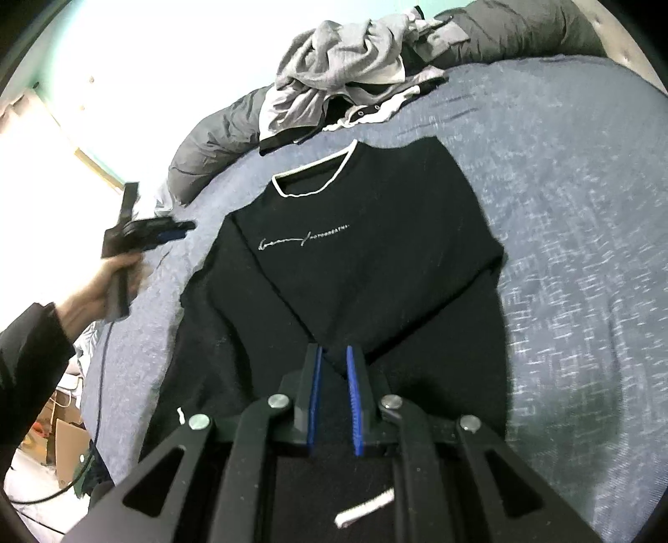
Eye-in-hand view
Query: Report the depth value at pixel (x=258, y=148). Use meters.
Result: 0.776 metres
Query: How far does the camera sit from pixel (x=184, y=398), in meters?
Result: 0.267 metres
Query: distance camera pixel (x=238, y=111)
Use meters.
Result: 0.733 metres
